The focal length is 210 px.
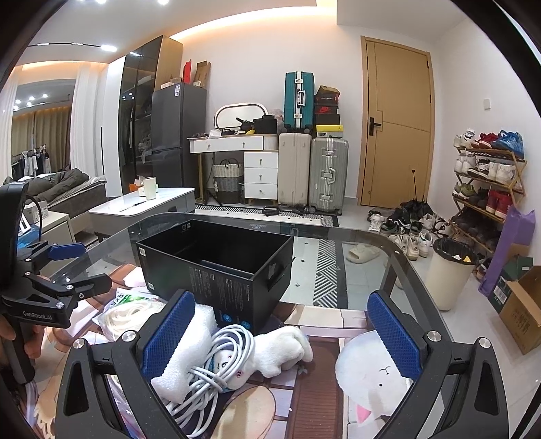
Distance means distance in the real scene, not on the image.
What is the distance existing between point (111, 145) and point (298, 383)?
11.650 ft

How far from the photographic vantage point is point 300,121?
71.17 inches

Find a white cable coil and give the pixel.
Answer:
[220,365]

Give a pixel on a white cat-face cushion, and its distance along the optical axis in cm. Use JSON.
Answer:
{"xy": [374, 376], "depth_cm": 13.6}

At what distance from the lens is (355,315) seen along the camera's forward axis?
0.219 metres

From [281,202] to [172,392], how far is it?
2.016 m

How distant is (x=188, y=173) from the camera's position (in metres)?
2.243

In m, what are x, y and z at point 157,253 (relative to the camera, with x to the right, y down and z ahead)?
(-0.130, 0.036, 0.213)

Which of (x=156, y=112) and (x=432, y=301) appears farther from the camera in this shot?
(x=156, y=112)

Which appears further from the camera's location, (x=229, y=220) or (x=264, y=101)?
(x=264, y=101)

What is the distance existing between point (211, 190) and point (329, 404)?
2518mm

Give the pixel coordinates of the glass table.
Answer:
(367, 263)

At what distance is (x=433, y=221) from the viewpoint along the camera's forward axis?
1.551 metres

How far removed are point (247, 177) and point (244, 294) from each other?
1.984m

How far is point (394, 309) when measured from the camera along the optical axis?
3.02 inches

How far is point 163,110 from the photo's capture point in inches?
78.08

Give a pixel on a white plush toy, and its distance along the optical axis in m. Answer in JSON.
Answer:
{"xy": [281, 345], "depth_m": 0.145}

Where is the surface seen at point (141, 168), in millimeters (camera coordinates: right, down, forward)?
(-1748, -712, 2397)

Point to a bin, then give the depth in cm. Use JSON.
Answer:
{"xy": [449, 273], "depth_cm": 61.8}

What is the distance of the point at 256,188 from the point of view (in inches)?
82.74

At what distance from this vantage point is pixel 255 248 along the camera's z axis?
295mm

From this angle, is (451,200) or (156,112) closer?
(451,200)
